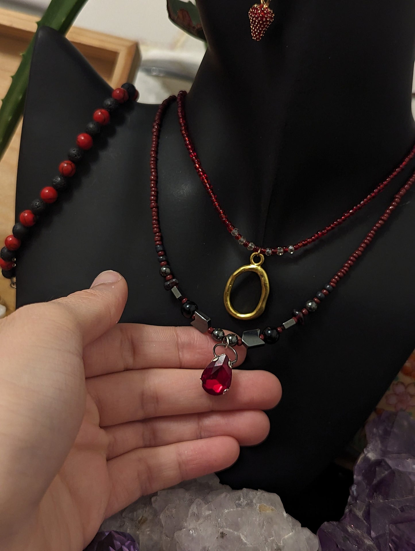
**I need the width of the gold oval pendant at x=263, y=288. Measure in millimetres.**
17 mm, roughly.

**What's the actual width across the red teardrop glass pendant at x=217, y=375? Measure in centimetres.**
Around 1 cm across.

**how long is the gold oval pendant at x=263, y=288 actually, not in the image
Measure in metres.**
Around 0.03 m long.

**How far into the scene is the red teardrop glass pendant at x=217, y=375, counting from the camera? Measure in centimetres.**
I'd estimate 21 cm.

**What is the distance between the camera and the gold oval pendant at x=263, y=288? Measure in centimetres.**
Looks like 22 cm.

